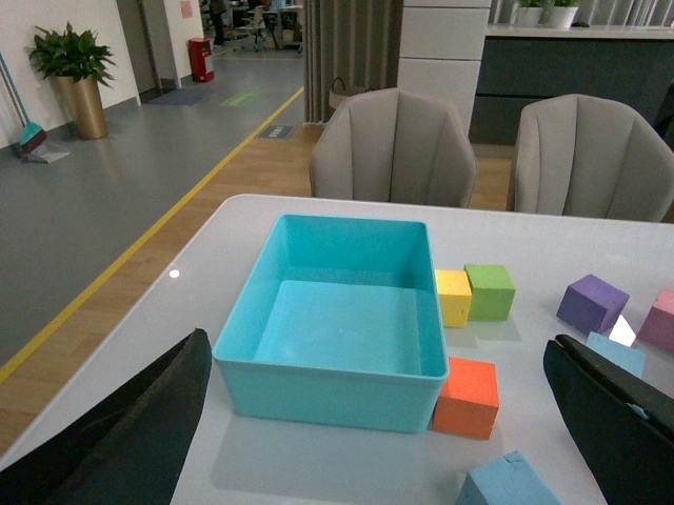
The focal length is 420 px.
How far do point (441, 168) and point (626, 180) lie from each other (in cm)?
46.2

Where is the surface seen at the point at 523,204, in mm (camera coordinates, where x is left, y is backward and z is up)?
(-478, -1067, 137)

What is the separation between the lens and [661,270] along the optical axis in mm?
743

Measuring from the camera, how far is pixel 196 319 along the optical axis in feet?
2.101

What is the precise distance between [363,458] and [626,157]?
1014mm

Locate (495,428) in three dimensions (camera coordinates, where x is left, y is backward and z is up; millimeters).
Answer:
(-181, -475, -194)

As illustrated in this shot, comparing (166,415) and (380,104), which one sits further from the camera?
(380,104)

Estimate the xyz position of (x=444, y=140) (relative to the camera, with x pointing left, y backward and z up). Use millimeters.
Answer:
(-265, -1023, 288)

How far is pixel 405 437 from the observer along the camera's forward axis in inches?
18.47

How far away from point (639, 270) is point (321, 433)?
64.5 cm

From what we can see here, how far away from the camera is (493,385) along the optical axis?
1.476 feet

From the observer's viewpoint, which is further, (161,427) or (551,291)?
(551,291)

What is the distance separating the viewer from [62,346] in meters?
1.603

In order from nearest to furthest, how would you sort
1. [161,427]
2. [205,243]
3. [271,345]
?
[161,427] → [271,345] → [205,243]

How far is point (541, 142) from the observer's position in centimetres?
104.2

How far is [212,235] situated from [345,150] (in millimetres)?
409

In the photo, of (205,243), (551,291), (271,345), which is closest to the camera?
(271,345)

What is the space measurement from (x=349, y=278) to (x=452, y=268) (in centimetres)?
18.8

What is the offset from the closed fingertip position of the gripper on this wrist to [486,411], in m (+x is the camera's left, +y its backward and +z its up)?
(-0.148, -0.337, -0.140)

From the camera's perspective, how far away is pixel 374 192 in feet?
3.672

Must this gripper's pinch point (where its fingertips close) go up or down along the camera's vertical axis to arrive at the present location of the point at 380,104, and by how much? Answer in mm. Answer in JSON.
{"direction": "up", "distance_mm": 399}

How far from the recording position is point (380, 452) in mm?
454

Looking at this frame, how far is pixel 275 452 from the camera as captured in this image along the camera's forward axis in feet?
1.490

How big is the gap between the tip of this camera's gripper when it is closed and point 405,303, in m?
0.568

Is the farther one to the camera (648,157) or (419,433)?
(648,157)

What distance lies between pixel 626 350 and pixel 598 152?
2.407 ft

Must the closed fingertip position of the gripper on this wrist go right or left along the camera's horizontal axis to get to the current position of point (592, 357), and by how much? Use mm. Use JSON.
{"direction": "right", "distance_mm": 45}
